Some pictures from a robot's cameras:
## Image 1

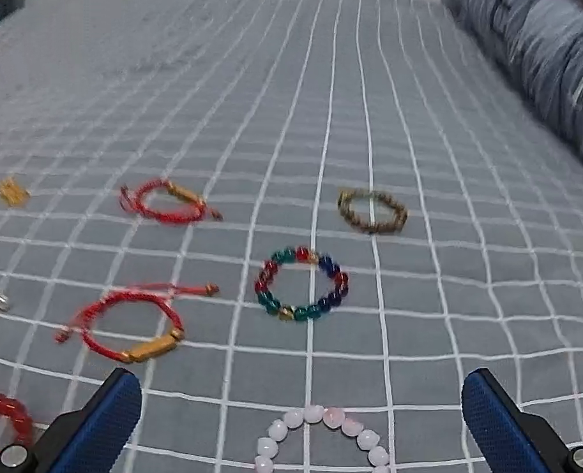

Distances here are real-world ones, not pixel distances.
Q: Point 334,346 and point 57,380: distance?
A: Roughly 18.6 cm
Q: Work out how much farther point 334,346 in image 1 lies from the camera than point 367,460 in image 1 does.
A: Roughly 5.5 cm
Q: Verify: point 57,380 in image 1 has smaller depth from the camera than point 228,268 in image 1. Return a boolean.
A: True
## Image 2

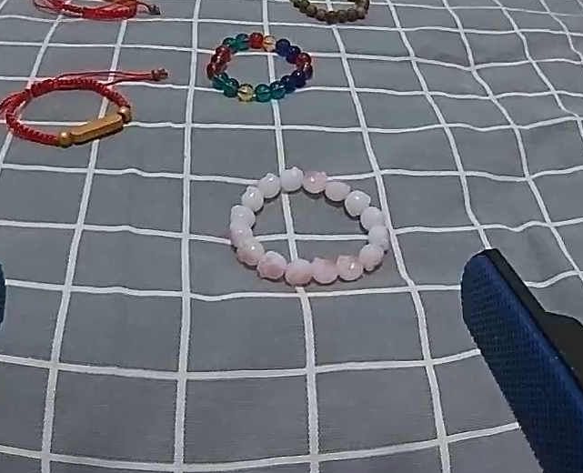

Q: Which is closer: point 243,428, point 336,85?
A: Point 243,428
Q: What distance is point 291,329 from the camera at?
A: Roughly 23.1 cm
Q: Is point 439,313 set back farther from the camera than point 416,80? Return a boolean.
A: False
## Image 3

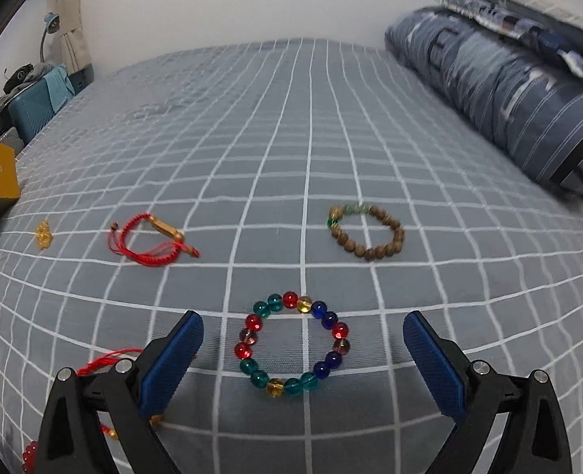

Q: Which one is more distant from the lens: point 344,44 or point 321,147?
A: Point 344,44
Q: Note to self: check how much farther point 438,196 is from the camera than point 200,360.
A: Roughly 9.9 cm
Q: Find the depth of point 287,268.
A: Roughly 17.1 cm
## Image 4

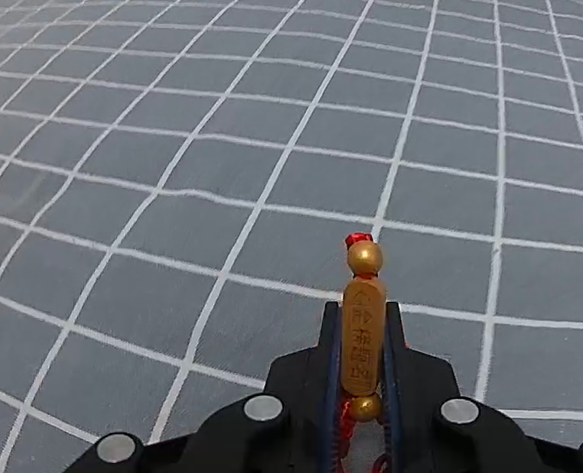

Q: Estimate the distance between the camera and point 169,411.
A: Roughly 14.6 cm
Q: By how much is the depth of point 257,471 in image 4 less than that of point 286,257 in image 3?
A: 11.2 cm
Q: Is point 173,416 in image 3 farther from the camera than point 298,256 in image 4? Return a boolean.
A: False
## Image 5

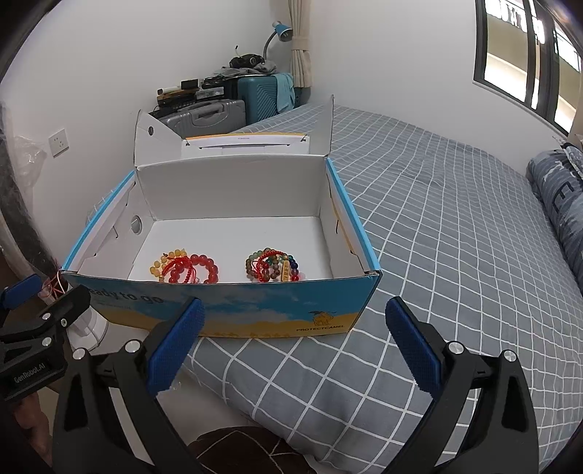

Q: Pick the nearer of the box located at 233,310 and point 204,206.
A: The box located at 233,310
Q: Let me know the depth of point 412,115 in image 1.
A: Roughly 52.6 cm
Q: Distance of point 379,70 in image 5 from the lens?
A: Roughly 93.9 cm
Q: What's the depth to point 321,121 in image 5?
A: Roughly 40.9 cm
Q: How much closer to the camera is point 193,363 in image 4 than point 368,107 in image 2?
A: 17.4 cm
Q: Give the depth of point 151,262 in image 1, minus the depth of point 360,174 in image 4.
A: 7.8 cm
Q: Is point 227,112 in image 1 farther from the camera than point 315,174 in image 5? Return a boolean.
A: True
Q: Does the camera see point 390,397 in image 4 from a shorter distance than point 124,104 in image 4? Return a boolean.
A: True
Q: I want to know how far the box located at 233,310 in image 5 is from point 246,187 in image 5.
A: Roughly 23.0 cm
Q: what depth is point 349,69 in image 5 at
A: Roughly 101.9 cm
